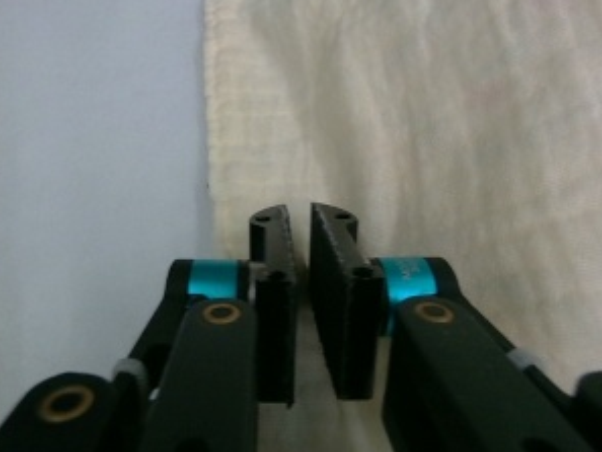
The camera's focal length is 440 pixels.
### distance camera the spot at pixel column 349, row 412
9.1 cm

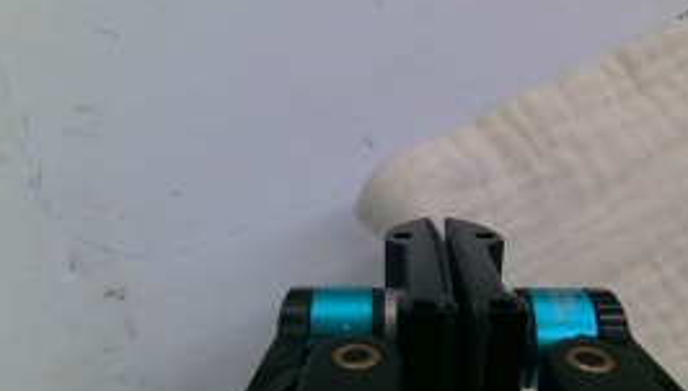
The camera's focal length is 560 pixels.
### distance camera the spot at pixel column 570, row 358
6.8 cm

